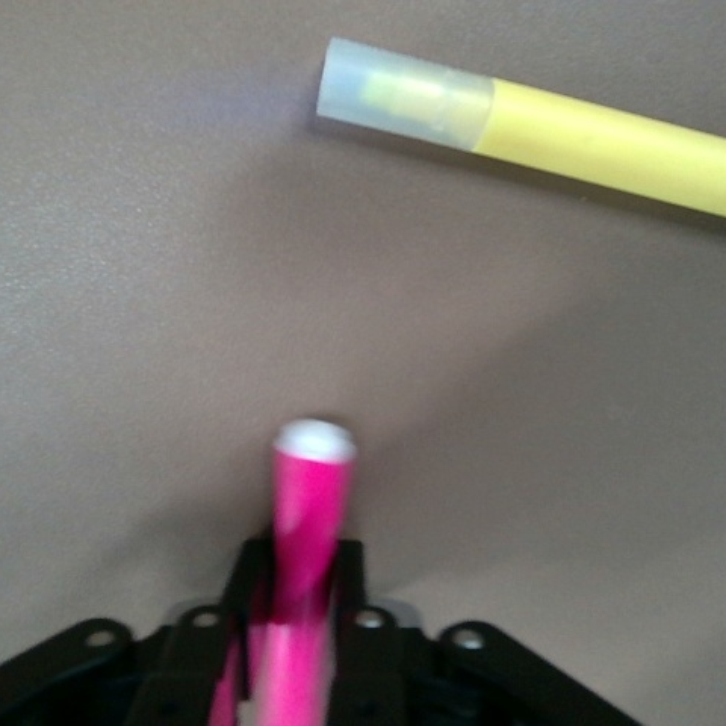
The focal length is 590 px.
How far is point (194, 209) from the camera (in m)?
0.14
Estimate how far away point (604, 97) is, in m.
0.13
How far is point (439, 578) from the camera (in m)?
0.16
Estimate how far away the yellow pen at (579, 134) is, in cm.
11.8
